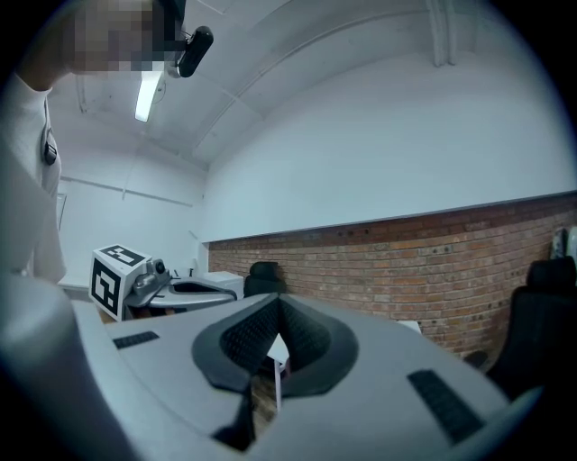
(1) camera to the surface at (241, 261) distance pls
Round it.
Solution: About 161 centimetres
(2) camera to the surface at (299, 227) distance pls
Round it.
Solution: About 103 centimetres
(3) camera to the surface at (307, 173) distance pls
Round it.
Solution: About 104 centimetres
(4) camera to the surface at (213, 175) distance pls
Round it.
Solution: About 222 centimetres
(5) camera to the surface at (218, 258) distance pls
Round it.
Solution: About 197 centimetres
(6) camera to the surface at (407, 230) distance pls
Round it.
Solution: About 71 centimetres
